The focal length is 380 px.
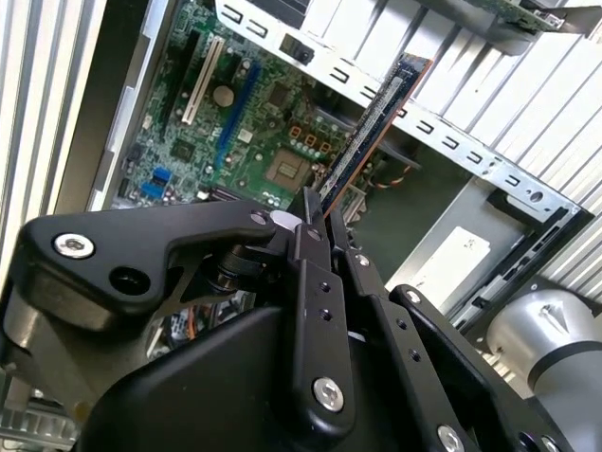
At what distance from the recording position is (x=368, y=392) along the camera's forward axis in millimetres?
76

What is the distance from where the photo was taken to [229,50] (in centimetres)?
34.3

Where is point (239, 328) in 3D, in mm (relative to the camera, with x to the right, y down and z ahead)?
(-13, 21, 76)

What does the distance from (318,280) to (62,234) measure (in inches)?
2.20

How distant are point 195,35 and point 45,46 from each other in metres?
0.147

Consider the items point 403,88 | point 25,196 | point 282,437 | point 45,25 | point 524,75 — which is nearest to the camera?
point 282,437

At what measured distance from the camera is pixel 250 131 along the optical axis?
39.4cm

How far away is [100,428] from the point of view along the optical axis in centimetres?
5.0

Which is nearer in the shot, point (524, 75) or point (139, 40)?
point (139, 40)

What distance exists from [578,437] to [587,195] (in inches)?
11.84

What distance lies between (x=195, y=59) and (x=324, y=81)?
0.609 ft

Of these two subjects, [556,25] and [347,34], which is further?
[347,34]

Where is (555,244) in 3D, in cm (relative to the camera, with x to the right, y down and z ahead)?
(20.7, 1.5, 30.3)

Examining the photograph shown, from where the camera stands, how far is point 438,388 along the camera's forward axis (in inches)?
3.02

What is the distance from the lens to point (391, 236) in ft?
1.151

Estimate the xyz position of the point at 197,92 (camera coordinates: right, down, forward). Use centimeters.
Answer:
(-10.0, -12.9, 36.0)

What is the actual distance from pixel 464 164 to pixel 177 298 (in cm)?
22.7

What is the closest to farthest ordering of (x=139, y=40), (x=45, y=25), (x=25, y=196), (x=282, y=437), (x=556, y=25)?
1. (x=282, y=437)
2. (x=139, y=40)
3. (x=556, y=25)
4. (x=45, y=25)
5. (x=25, y=196)

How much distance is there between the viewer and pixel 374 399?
0.248 ft

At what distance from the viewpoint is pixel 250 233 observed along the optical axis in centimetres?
10.4

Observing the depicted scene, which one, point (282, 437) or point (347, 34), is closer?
point (282, 437)

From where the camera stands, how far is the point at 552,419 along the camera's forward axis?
0.494 meters

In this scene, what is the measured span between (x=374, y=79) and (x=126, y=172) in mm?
297
